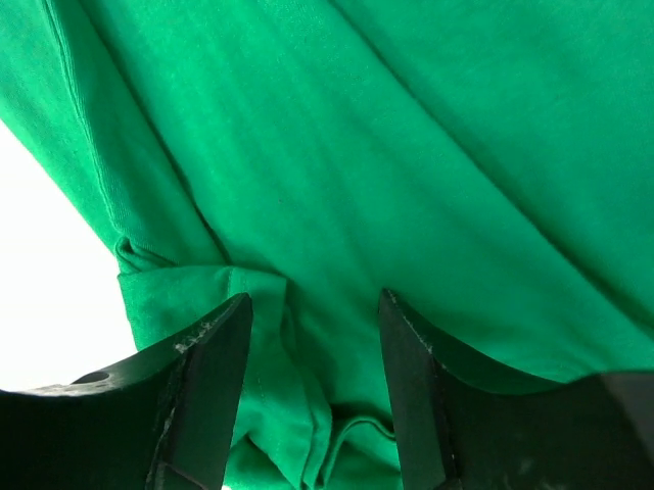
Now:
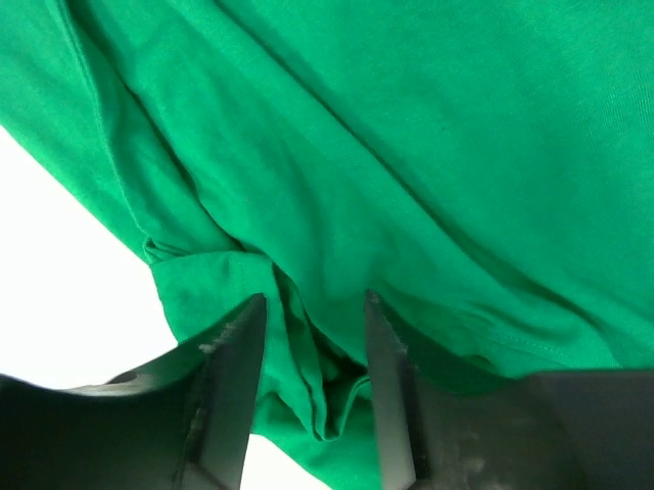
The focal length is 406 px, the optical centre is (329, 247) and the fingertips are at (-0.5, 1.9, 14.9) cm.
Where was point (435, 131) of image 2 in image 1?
[544, 102]
